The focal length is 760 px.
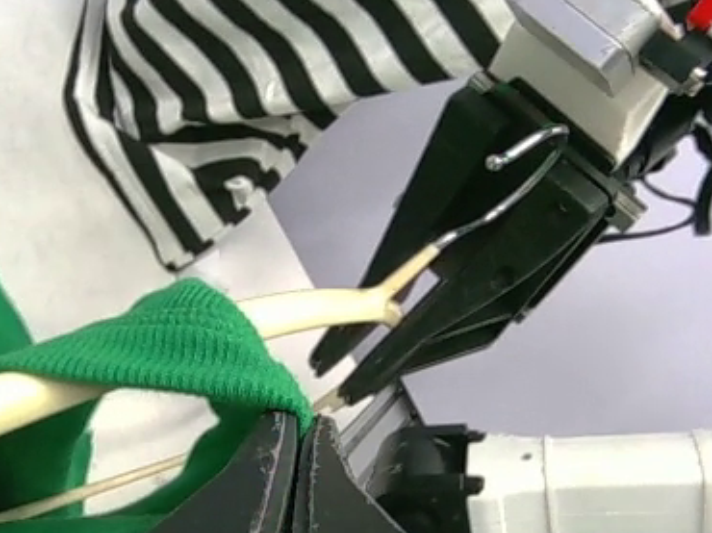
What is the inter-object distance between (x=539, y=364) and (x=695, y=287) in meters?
0.161

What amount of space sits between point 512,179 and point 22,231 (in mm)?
318

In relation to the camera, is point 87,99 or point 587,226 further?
point 87,99

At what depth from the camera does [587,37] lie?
0.232m

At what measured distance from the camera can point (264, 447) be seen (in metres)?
0.117

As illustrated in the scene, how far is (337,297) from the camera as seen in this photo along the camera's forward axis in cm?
24.0

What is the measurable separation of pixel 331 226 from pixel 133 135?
298mm

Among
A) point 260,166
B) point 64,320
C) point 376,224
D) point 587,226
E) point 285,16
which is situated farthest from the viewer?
point 376,224

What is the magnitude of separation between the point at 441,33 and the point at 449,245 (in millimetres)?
255

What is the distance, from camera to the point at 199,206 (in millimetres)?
551

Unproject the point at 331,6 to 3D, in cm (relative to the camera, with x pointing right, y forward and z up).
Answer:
(-1.7, 52.6, 17.3)

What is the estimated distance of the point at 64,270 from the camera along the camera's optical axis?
1.556 ft

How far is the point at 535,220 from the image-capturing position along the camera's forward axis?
0.899 ft

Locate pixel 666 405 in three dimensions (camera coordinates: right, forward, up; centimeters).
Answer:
(30.1, 73.3, -13.5)

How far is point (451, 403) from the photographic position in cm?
80.5

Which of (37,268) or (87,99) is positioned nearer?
(37,268)

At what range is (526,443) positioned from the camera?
471 mm

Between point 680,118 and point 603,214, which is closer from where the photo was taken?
point 603,214

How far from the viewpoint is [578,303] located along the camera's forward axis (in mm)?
744

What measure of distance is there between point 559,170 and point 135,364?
17.5cm

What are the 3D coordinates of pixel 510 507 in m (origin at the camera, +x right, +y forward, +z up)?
(0.092, 0.443, -0.143)

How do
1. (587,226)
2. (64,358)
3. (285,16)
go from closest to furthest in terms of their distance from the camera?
(64,358)
(587,226)
(285,16)
